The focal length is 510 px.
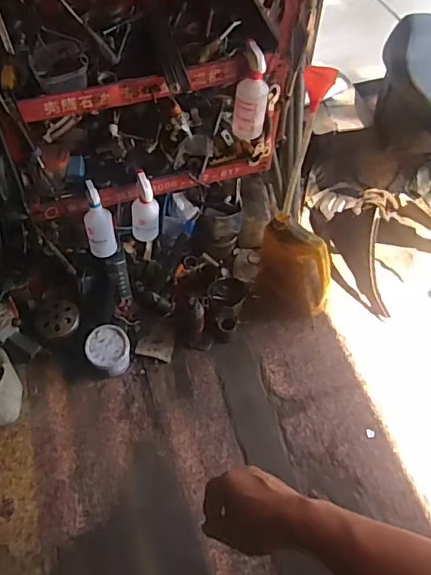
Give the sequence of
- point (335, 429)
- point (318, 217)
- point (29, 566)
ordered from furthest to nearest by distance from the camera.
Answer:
point (318, 217), point (335, 429), point (29, 566)

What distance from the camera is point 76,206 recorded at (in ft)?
4.134

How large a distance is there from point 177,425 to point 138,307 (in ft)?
1.137

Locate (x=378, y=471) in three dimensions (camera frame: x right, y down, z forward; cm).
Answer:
(38.7, 43.5, 135.2)

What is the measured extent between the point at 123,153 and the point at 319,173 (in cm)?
81.9

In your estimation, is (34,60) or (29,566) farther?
(29,566)

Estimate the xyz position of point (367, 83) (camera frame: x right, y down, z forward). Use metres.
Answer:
(0.625, -0.847, 2.085)

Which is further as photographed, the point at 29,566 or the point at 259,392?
the point at 259,392

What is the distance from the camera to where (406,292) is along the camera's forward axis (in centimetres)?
160.6

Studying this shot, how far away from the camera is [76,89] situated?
1057 millimetres

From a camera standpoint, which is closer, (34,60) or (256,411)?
(34,60)

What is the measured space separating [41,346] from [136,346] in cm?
27.1

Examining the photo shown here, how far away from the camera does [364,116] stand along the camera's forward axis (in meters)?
1.716

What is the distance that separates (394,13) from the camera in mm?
2116

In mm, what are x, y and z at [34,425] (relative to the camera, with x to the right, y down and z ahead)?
(-492, 367, 1385)

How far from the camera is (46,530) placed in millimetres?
1260

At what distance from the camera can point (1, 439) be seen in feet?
4.428

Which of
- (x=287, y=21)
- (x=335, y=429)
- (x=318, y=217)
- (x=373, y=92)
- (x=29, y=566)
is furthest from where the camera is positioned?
(x=373, y=92)

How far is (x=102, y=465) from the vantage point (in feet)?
4.398

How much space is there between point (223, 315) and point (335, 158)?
2.408ft

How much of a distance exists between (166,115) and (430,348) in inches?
38.36

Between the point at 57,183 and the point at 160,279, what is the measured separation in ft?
1.499

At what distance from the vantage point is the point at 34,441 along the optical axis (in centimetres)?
136.2
